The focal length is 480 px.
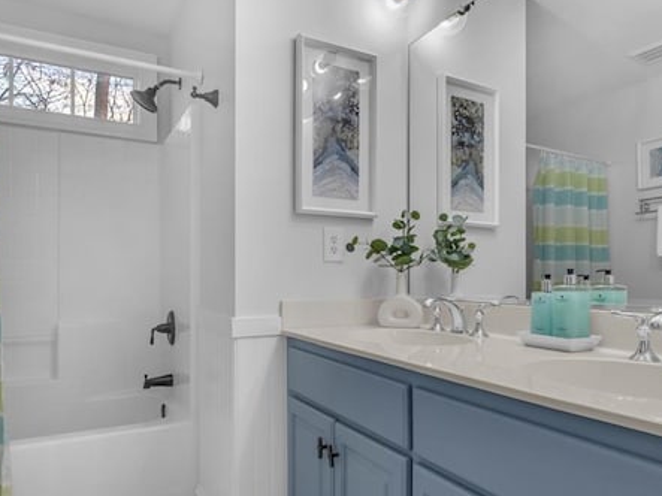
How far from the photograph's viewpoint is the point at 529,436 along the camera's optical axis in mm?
783

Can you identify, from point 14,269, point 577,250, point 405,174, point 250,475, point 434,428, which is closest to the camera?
point 434,428

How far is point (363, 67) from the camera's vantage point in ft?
6.44

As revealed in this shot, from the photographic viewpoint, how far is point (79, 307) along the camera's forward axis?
108 inches

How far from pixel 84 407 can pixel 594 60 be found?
2.82 metres

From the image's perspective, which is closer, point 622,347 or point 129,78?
point 622,347

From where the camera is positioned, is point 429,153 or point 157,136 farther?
point 157,136

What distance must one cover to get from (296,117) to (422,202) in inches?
23.8

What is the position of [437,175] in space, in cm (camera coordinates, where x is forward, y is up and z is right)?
(194, 29, 43)

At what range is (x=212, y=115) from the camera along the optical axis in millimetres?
1996

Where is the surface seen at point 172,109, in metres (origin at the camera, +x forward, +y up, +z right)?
(2.81, 0.77, -0.89)

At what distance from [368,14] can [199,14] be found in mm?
772

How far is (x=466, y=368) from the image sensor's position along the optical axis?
37.4 inches

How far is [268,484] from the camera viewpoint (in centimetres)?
170

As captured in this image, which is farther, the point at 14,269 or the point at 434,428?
the point at 14,269

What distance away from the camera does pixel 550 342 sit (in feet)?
4.00

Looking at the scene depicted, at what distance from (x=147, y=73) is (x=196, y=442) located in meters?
2.11

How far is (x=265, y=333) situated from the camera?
171cm

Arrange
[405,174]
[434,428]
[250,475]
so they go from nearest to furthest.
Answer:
[434,428] → [250,475] → [405,174]

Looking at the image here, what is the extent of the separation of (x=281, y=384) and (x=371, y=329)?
0.38 metres

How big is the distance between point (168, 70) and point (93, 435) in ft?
5.16

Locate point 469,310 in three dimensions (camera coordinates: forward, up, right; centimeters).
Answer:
(169, -22, 50)

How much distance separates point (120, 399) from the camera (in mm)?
2719
